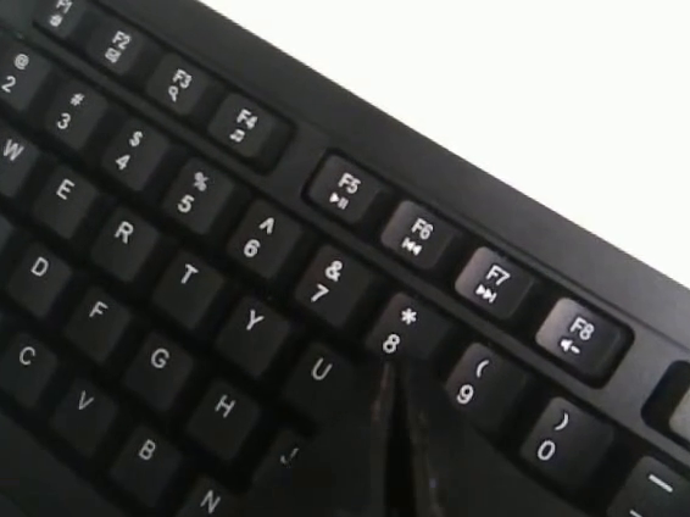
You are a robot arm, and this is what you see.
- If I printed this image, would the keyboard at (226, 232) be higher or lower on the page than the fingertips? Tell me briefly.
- In the image, the keyboard at (226, 232) appears higher than the fingertips.
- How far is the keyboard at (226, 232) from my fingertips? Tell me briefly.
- 6.0 cm from the fingertips.
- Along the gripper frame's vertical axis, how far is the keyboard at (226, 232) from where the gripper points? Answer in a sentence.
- Shift 3.3 cm up.
